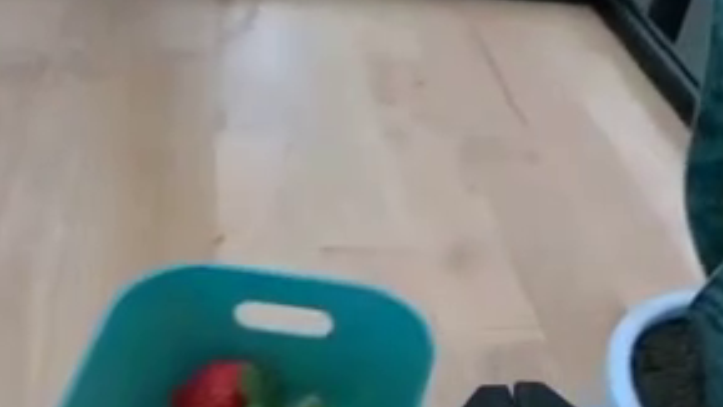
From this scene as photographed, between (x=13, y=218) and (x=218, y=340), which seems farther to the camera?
(x=13, y=218)

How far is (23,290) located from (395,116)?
23.4 cm

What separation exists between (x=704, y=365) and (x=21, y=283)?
10.57 inches

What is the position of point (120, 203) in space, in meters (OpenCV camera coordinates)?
(-0.112, 0.001, 0.394)

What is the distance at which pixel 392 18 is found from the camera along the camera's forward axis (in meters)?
0.600

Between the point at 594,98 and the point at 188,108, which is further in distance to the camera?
the point at 594,98

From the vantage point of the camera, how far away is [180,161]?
0.427 meters

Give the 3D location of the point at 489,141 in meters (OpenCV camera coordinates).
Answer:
(0.077, -0.036, 0.477)

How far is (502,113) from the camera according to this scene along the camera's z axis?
50.4 cm

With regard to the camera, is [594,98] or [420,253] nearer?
[420,253]

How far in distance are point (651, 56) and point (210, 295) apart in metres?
0.421

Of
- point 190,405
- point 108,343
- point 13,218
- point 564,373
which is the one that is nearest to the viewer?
point 108,343

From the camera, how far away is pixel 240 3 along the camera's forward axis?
587 millimetres

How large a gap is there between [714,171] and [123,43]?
1.317 ft

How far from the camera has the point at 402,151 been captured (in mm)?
457

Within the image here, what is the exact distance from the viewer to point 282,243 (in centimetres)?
38.2

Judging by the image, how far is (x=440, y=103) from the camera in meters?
0.506

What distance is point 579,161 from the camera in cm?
47.0

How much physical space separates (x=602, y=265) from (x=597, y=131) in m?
0.133

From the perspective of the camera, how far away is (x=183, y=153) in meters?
0.433

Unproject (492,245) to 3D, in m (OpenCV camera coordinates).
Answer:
(0.066, 0.021, 0.397)

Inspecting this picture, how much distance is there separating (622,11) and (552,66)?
10.7 cm

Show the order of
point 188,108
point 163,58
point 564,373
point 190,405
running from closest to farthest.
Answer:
point 190,405, point 564,373, point 188,108, point 163,58
